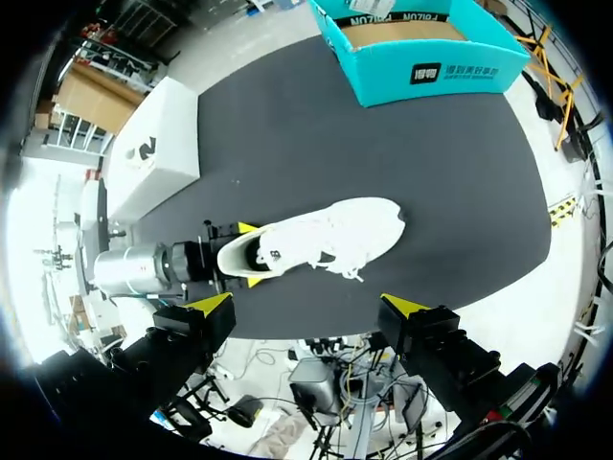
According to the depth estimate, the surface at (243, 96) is 0.418 m from the camera.
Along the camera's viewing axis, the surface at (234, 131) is 0.421 m out.
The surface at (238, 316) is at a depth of 0.412 m.
